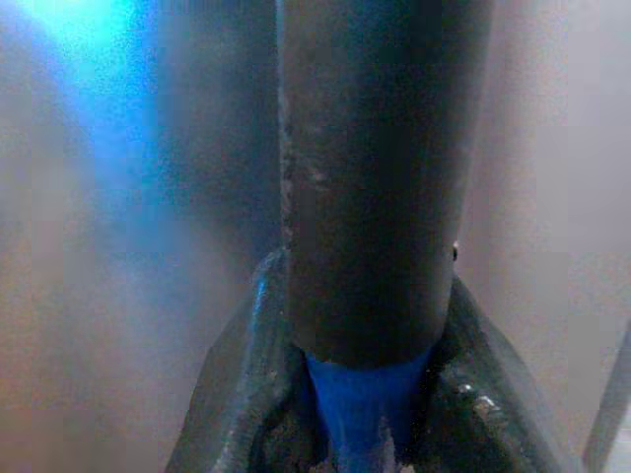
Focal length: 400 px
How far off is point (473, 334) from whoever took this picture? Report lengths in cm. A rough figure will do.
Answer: The depth is 6 cm.
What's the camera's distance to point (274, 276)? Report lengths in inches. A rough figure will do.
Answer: 3 in from the camera.
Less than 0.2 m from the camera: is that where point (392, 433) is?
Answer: Yes.
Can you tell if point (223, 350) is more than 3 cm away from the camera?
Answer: Yes.
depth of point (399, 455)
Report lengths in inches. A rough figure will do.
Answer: About 3 in from the camera.
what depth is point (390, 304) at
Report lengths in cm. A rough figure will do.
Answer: It's about 5 cm away.
